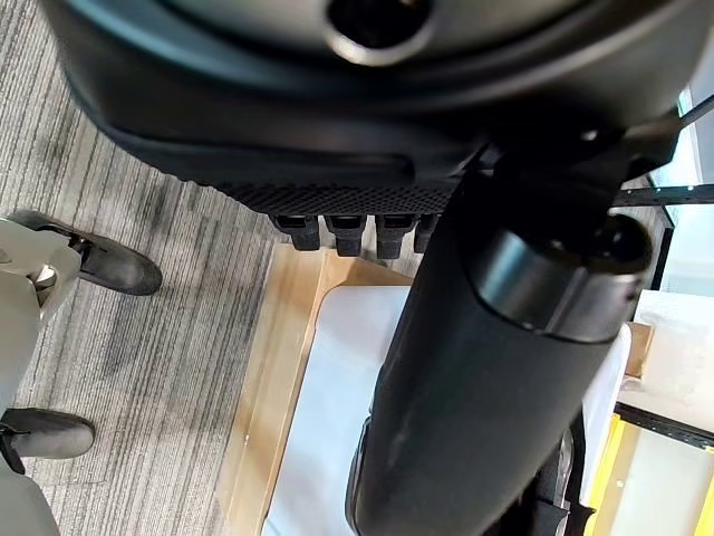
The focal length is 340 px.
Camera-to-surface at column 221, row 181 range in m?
0.069 m
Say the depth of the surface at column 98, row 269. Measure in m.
0.474 m
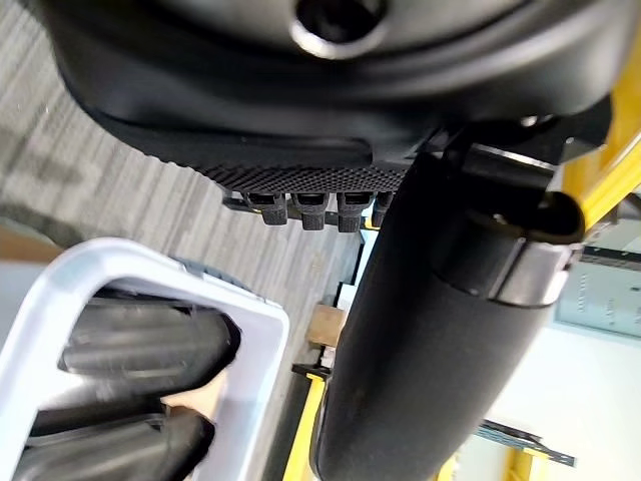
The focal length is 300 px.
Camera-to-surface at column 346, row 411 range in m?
0.075 m
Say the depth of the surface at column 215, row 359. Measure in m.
0.486 m
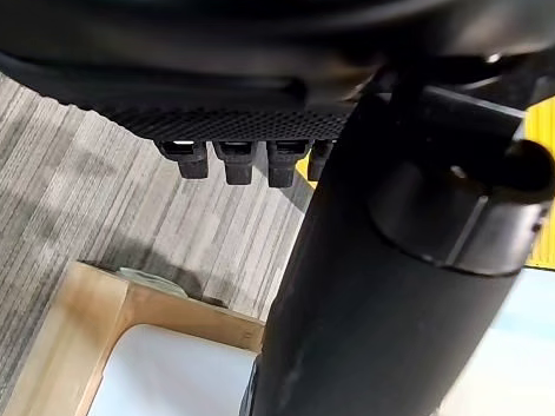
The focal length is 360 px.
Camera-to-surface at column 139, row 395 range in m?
0.382 m
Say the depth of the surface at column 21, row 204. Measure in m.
0.503 m
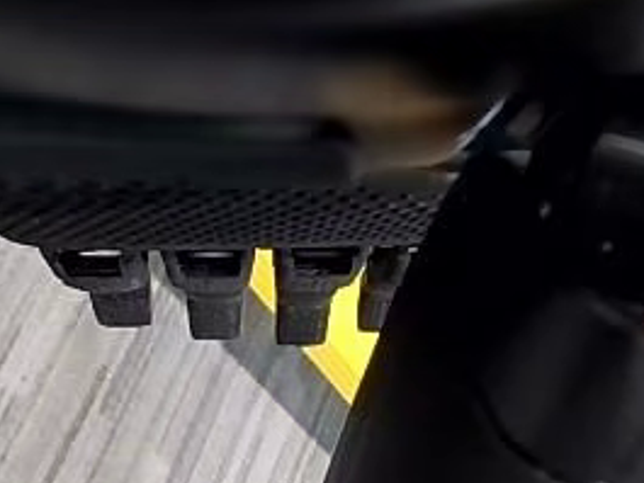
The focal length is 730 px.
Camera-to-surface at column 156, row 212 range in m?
0.091 m
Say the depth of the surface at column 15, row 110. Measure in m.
0.060 m
